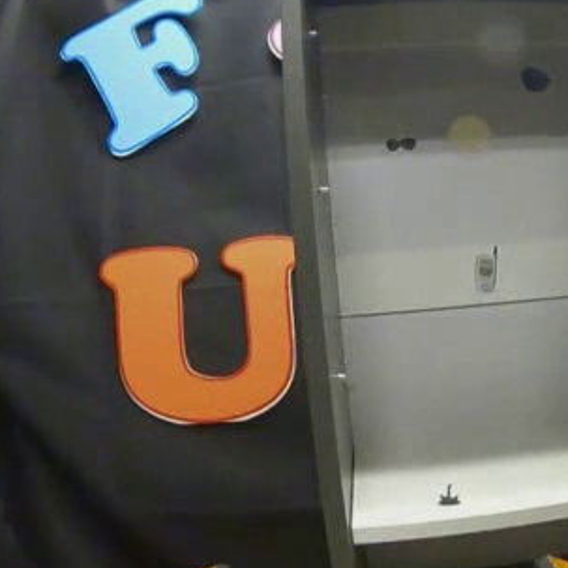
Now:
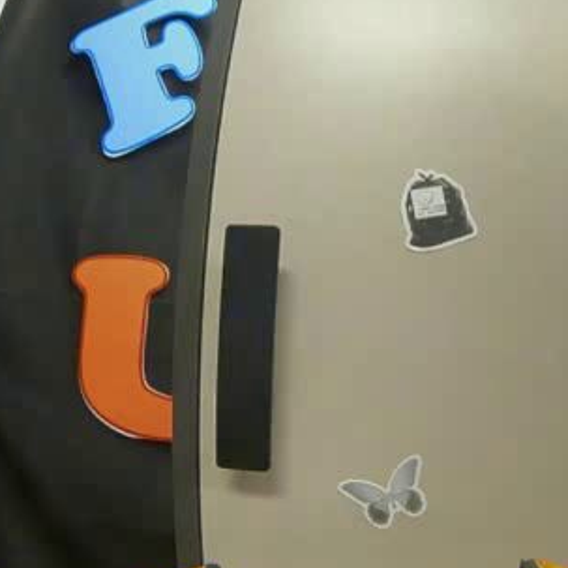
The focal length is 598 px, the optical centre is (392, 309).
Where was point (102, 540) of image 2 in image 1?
[164, 530]
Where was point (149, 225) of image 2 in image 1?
[172, 217]
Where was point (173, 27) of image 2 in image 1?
[163, 26]
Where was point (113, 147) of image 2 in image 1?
[120, 146]
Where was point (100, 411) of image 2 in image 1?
[147, 403]
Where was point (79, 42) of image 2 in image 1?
[69, 49]
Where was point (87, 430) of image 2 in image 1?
[135, 423]
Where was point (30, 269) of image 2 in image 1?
[54, 273]
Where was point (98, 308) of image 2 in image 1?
[130, 302]
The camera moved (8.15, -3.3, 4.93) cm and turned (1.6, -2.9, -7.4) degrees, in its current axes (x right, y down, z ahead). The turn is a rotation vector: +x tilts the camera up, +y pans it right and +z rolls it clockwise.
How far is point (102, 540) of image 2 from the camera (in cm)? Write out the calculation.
Match in image 1: (164, 530)
Lens distortion: too large to triangulate
Estimated depth ≈ 73.1 cm
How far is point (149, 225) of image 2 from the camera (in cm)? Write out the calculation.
Match in image 1: (172, 217)
Lens distortion: too large to triangulate
Estimated depth ≈ 78.1 cm
